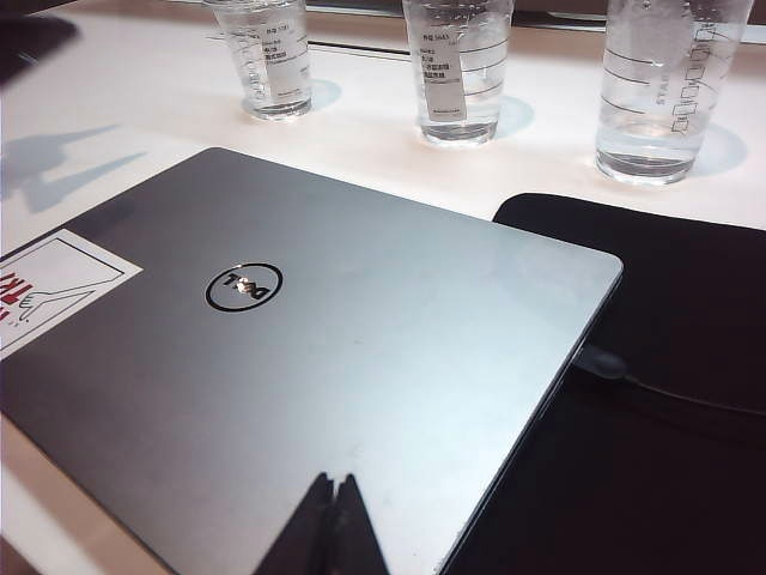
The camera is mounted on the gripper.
### need to line the fingers up with the cup at (668, 54), which way, left or right?
For the cup at (668, 54), it's right.

### Question for the scene: gripper goes 0.2 metres ahead in its facing direction — is the cup at (668, 54) still beyond it?
Yep

### Vertically, in the gripper's view, how far is the cup at (668, 54) from the jaws' center line? Roughly is fine.
Approximately 0.03 metres up.

